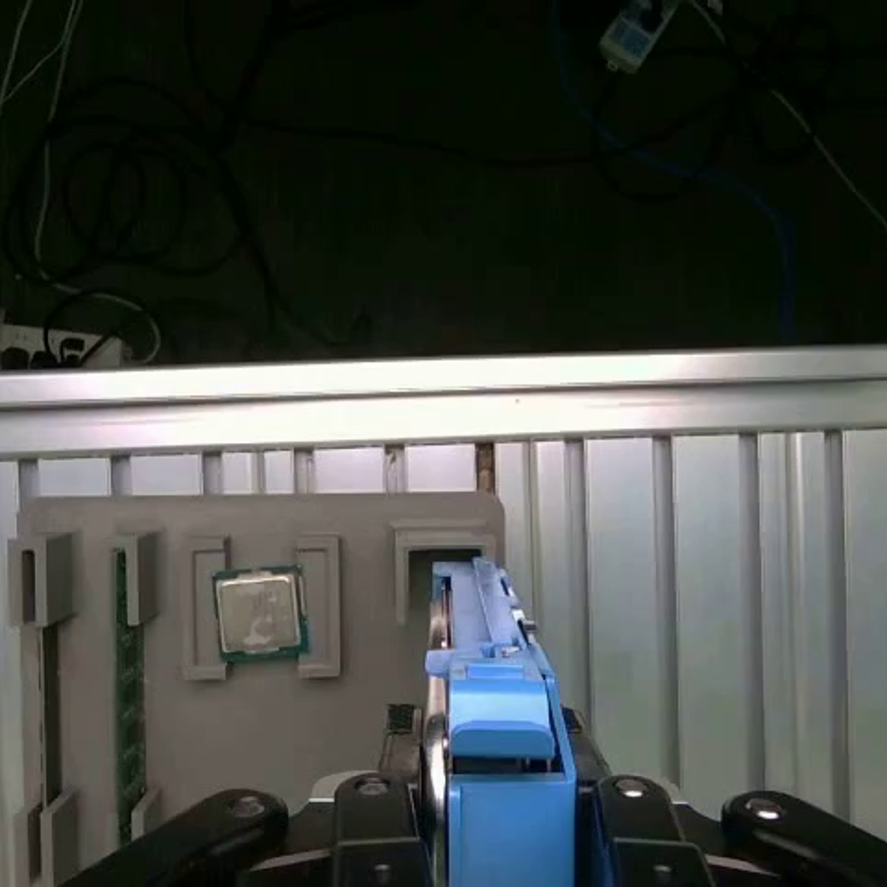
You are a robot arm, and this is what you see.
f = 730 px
Which side of the processor chip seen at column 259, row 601 is the power strip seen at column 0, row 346 on in the image, left or right?
Left.

Going by the picture alone, is the power strip up or down from the processor chip? One word.
Up.

Does the processor chip measure under 2 inches across?
Yes.

Using the processor chip as the baseline, is the power strip closer to the camera or farther from it?
Farther.

